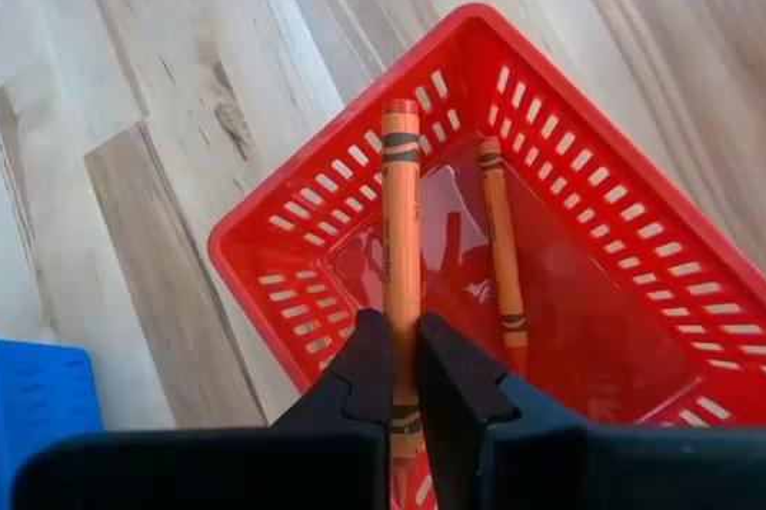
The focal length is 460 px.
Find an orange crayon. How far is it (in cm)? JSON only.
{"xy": [402, 110], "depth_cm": 10.4}
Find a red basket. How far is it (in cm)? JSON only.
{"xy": [670, 340], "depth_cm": 16.1}
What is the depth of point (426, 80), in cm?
14.4
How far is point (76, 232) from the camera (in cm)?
23.1
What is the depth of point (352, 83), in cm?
20.0
